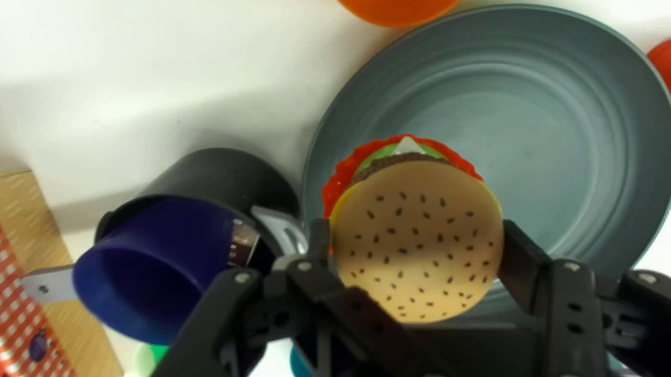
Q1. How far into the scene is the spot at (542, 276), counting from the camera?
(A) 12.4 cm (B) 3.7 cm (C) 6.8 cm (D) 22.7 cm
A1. A

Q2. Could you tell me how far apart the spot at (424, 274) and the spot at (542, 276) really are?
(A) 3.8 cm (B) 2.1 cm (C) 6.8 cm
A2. A

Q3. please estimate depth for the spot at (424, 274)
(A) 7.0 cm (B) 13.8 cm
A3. B

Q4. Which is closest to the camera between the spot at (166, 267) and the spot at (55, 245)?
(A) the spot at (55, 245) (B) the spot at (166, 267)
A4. B

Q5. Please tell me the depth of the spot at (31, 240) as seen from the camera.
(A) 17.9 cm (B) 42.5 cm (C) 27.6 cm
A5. C

